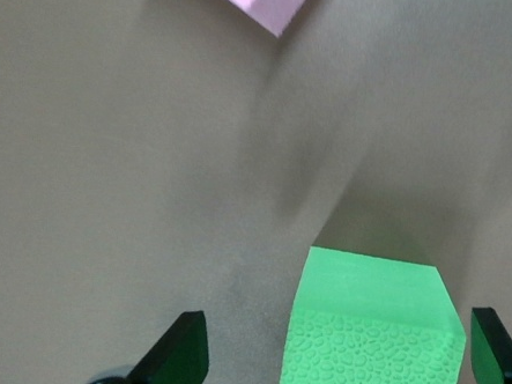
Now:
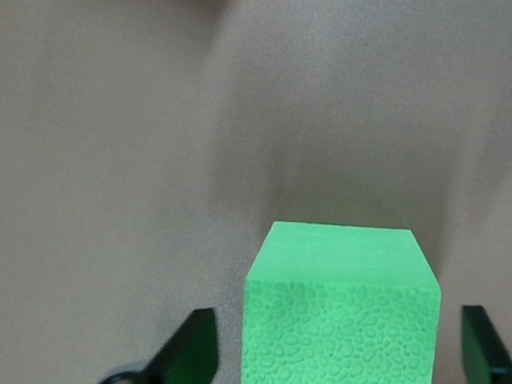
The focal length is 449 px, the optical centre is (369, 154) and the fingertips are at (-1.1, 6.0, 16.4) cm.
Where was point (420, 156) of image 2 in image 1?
[451, 199]
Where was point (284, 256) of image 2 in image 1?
[324, 285]
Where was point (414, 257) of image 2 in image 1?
[441, 298]
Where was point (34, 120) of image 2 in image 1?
[102, 132]
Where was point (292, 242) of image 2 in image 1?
[330, 271]
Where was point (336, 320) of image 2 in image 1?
[369, 353]
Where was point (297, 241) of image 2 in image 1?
[334, 270]
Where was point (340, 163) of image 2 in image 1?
[377, 199]
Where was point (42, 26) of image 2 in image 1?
[121, 49]
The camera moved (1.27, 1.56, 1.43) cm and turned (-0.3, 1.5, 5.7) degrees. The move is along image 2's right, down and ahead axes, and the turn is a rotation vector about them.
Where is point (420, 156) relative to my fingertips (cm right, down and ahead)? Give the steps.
In image 1: (451, 199)
Lens distortion: small
Corrected for the turn = (451, 199) rotated by (0.3, -1.5, -5.7) degrees = (443, 189)
Disparity in y = 189 - 156 = 33 px
Pixels from centre = 189 - 154 = 35 px
Depth = (focal length × move down - pixels from centre × move ahead) / disparity = (449 × 1.56 - 35 × 1.43) / 33 = (700.44 - 50.05) / 33 = 650.39 / 33 = 19.7 cm
Right of the camera = (x - centre x) × depth / focal length = (420 - 369) × 19.7 / 449 = 2.2 cm
Down from the camera = (y - centre y) × depth / focal length = (156 - 154) × 19.7 / 449 = 0.1 cm
From the fingertips = (right, down, depth) - fingertips = (2.2, 0.1, 19.7) - (-1.1, 6.0, 16.4) = (3.3, -5.9, 3.3) cm
Would the fingertips close on that exact spot? no
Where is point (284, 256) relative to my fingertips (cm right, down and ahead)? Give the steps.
In image 1: (324, 285)
Lens distortion: small
Corrected for the turn = (324, 285) rotated by (0.3, -1.5, -5.7) degrees = (325, 287)
Disparity in x = 325 - 284 = 41 px
Pixels from centre = 325 - 369 = -44 px
Depth = (focal length × move right - pixels from centre × move ahead) / disparity = (449 × 1.27 - (-44) × 1.43) / 41 = (570.23 - (-62.92)) / 41 = 633.15 / 41 = 15.4 cm
Right of the camera = (x - centre x) × depth / focal length = (284 - 369) × 15.4 / 449 = -2.9 cm
Down from the camera = (y - centre y) × depth / focal length = (256 - 154) × 15.4 / 449 = 3.5 cm
From the fingertips = (right, down, depth) - fingertips = (-2.9, 3.5, 15.4) - (-1.1, 6.0, 16.4) = (-1.8, -2.5, -1.0) cm
Would the fingertips close on that exact spot? no
